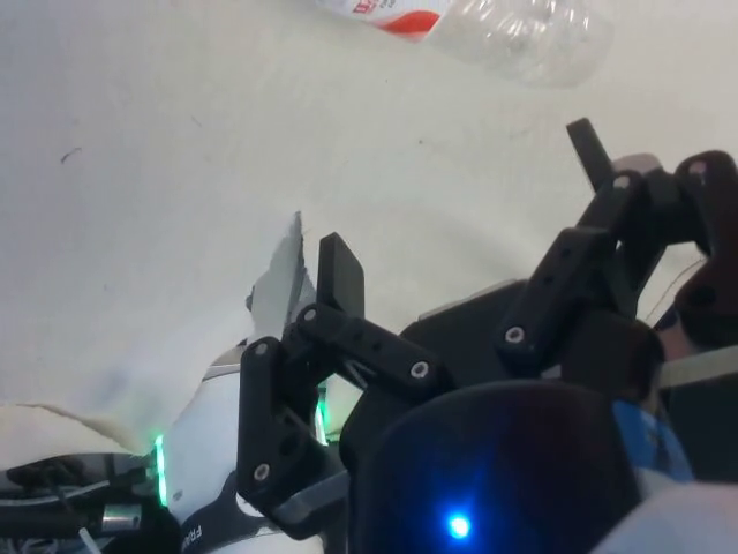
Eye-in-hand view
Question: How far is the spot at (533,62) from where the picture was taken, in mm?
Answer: 463mm.

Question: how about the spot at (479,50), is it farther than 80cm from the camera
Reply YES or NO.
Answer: NO.

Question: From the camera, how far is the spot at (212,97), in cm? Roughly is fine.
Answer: 43cm.

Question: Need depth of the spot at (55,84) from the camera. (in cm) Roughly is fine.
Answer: 40cm.

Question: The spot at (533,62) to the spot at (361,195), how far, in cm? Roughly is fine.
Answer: 15cm.

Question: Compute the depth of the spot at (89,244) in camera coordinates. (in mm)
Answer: 493mm.

